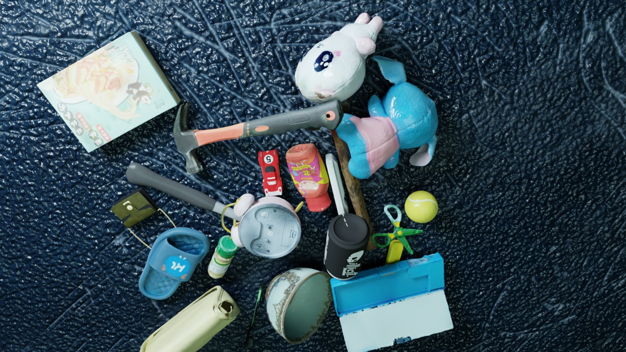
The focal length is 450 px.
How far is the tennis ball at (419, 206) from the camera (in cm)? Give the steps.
Edges: (404, 206), (438, 206)
Physical span across the line of sight ≈ 6.8 cm
Apparent span = 438 - 404 = 34 px
Depth = focal length × physical span / apparent span = 450 × 6.8 / 34 = 90.0 cm
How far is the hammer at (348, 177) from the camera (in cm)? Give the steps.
Edges: (341, 101), (368, 250)
Physical span across the line of sight ≈ 29.4 cm
Apparent span = √((368 - 341)² + (250 - 101)²) = 151 px
Depth = focal length × physical span / apparent span = 450 × 29.4 / 151 = 87.6 cm
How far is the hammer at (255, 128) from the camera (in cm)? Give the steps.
Edges: (178, 150), (337, 99)
Physical span across the line of sight ≈ 29.2 cm
Apparent span = √((337 - 178)² + (150 - 99)²) = 167 px
Depth = focal length × physical span / apparent span = 450 × 29.2 / 167 = 78.7 cm
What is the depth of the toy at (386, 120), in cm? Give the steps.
Edges: (372, 56), (372, 174)
Physical span across the line of sight ≈ 21.2 cm
Apparent span = 174 - 56 = 118 px
Depth = focal length × physical span / apparent span = 450 × 21.2 / 118 = 80.8 cm
